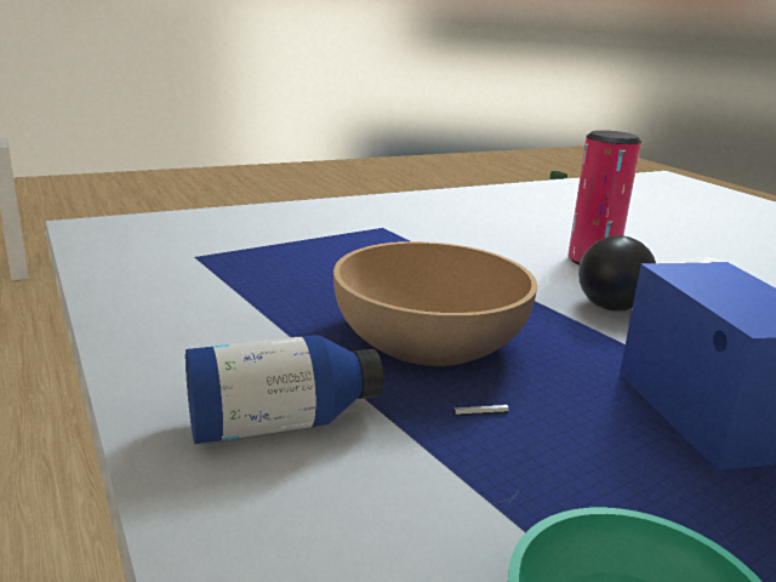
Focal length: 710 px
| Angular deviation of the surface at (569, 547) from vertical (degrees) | 42 degrees |
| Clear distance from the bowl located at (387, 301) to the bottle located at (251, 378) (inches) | 1.2 inches |
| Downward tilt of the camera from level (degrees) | 22 degrees |
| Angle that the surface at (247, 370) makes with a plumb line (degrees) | 53 degrees |
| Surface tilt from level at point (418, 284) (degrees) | 55 degrees |
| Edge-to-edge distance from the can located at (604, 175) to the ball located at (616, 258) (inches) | 2.6 inches |
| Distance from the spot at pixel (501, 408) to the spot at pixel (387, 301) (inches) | 6.5 inches |
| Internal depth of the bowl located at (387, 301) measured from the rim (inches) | 2.0 inches |
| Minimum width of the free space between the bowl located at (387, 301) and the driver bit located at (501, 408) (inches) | 1.7 inches |
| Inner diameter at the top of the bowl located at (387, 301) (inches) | 5.7 inches |
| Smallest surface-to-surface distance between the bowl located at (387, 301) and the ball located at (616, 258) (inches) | 3.1 inches |
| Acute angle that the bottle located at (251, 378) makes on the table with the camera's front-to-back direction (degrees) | 69 degrees |
